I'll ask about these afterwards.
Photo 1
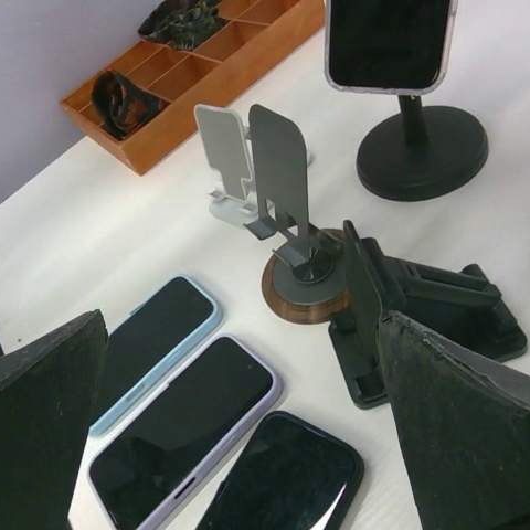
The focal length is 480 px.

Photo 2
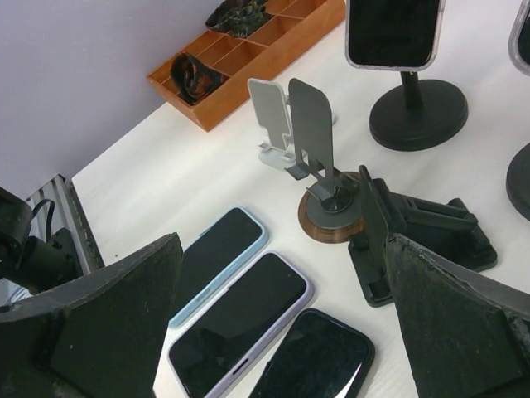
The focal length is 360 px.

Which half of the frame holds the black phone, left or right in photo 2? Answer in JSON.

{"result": "right"}

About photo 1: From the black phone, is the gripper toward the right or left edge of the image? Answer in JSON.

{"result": "left"}

